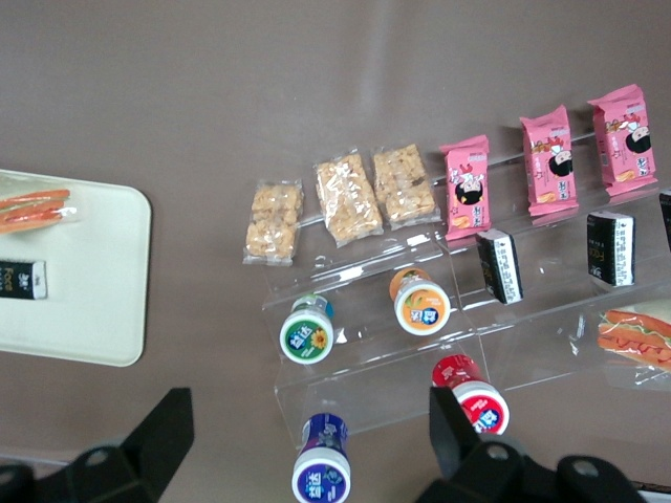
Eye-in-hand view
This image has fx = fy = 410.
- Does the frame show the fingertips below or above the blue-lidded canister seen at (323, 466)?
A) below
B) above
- B
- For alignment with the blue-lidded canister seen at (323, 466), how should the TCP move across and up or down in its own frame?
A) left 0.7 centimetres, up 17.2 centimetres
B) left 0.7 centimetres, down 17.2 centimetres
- B
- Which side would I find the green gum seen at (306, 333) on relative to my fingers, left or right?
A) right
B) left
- B
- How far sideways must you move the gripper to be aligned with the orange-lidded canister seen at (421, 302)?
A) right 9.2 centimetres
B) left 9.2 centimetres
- A
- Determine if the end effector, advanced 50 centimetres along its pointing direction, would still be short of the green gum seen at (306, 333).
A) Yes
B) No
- B
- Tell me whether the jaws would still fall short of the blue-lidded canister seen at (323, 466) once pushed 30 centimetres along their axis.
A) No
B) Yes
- A
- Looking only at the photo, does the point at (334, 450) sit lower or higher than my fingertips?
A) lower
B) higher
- A
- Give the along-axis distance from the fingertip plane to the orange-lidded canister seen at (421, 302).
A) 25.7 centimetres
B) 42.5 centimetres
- A
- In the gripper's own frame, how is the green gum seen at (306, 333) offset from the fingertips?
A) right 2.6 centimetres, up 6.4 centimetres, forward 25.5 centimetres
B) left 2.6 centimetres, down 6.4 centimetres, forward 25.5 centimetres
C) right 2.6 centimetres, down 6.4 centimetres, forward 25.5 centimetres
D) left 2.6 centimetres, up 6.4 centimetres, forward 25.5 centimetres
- B
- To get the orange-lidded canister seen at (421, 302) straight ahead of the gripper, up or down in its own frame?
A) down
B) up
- A
